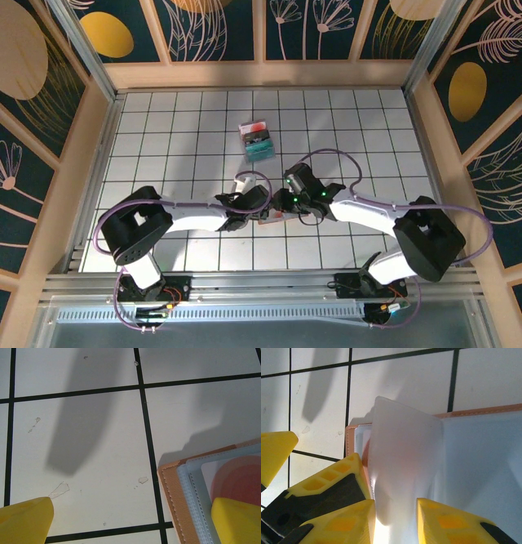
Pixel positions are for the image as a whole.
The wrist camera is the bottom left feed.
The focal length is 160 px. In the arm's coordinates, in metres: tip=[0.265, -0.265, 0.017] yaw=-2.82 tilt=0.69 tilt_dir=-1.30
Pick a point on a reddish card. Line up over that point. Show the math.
Reddish card: at (236, 478)
Where the gripper would land: (131, 503)
Offset right in the image ≈ 0.064 m
Offset up in the image ≈ 0.016 m
Image right, in the arm's axes = (cos(yaw), sin(yaw)) = (cos(-2.82), sin(-2.82)) = (-0.949, -0.316)
Image up, in the arm's axes = (-sin(yaw), cos(yaw)) = (0.316, -0.949)
Move = offset right · image right + offset up · image up = 0.064 · (-0.949, -0.316) + 0.016 · (0.316, -0.949) = (-0.056, -0.035) m
New position = tip + move = (0.265, -0.265) + (-0.056, -0.035) = (0.209, -0.300) m
Distance to move = √((-0.056)² + (-0.035)²) = 0.066 m
Lined up before moving (within 0.02 m)? 0.066 ≥ 0.02, so no
